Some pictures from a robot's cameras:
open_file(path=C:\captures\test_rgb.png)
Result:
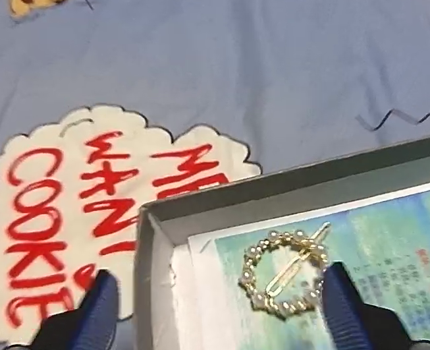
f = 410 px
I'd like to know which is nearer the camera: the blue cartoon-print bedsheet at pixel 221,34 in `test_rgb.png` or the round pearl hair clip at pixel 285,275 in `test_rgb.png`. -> the round pearl hair clip
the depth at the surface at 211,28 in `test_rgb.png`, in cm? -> 30.0cm
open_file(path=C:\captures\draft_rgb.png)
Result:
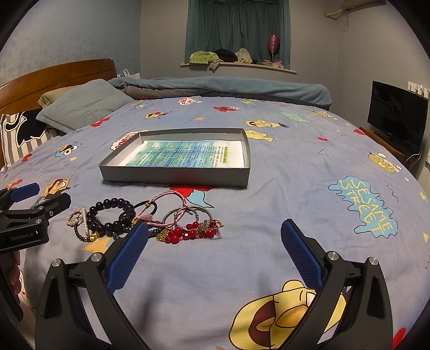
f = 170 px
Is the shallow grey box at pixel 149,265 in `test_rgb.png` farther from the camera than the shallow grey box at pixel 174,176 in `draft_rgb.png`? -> no
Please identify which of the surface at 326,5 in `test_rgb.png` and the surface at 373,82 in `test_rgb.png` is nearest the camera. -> the surface at 373,82 in `test_rgb.png`
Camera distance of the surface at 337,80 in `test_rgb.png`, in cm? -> 24.9cm
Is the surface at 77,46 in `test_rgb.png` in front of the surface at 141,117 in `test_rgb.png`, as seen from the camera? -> no
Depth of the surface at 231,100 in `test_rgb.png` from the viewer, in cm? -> 24.5cm
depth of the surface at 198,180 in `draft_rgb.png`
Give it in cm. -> 26.7cm
